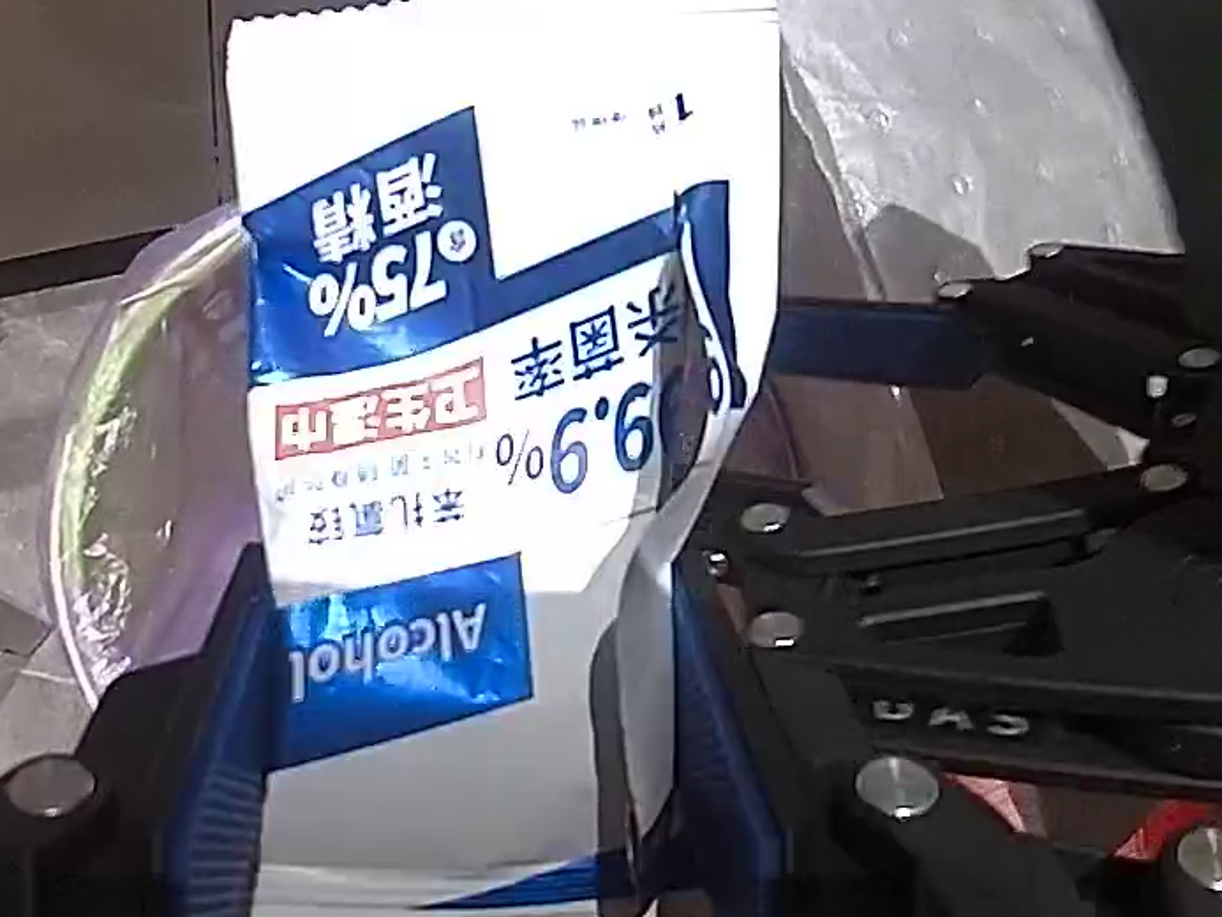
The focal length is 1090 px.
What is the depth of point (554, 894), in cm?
9.7
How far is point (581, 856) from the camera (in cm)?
9.7
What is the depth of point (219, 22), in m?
0.611
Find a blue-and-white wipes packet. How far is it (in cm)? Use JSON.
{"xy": [510, 203], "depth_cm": 11.1}
